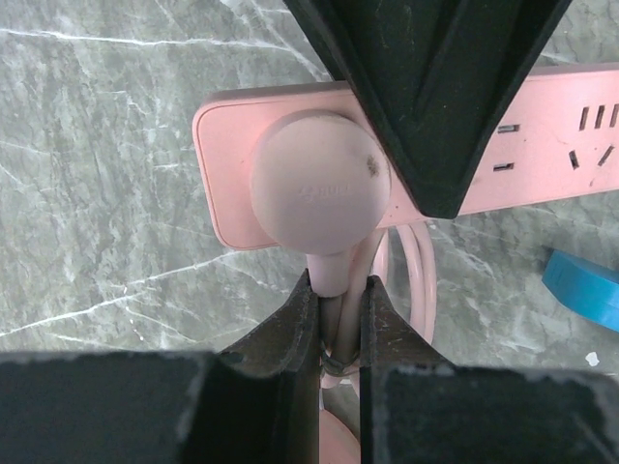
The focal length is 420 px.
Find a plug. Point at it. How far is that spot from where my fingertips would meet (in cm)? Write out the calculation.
Where the fingertips would meet: at (349, 283), depth ~ 14.9 cm
Plug: at (320, 173), depth ~ 10.1 cm
Ahead = object depth - fingertip depth = 10.1 - 14.9 = -4.8 cm
Right of the fingertips ~ -0.5 cm
Down from the fingertips ~ -3.2 cm
Straight-line distance = sqrt(ahead**2 + right**2 + down**2) = sqrt((-4.8)**2 + (-0.5)**2 + (-3.2)**2) = 5.8 cm
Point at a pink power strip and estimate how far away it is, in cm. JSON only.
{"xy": [613, 126], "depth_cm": 14.2}
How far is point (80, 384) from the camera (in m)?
0.033
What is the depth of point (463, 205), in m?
0.136
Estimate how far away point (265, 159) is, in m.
0.099
